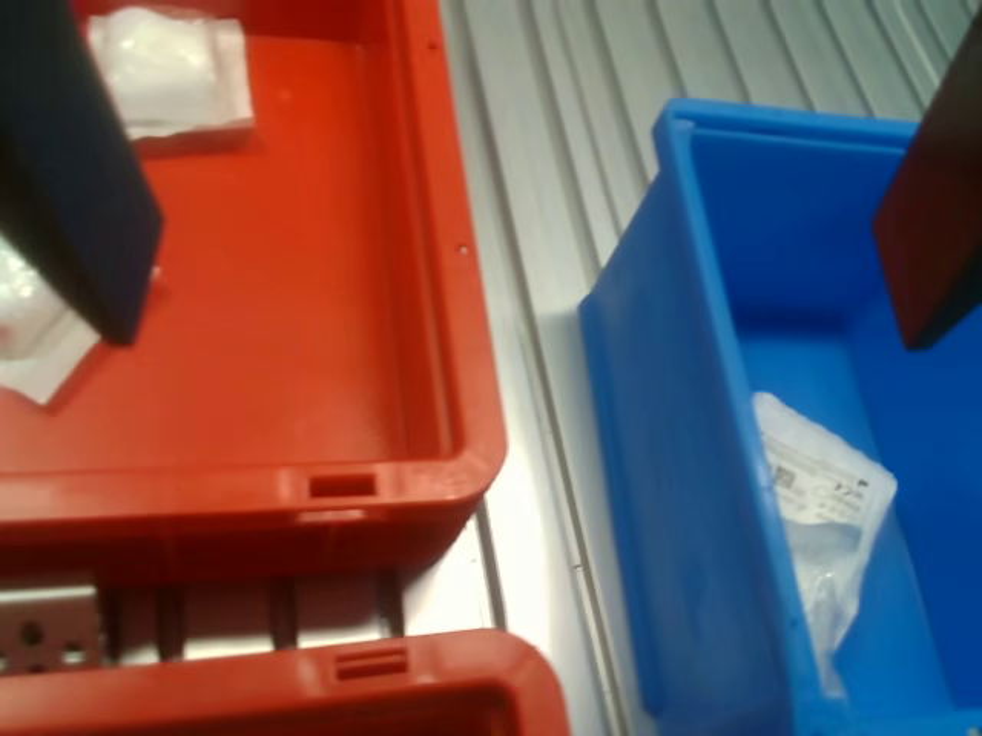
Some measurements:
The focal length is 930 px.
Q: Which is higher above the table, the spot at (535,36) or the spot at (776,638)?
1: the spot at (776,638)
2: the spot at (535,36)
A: 1
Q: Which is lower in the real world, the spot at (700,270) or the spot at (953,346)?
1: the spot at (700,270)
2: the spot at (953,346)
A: 2
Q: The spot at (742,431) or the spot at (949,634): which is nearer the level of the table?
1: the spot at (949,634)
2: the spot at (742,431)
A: 1
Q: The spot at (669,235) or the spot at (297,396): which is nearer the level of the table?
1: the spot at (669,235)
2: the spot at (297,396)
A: 2
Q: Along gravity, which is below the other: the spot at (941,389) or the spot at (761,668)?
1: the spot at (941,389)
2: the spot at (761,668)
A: 1
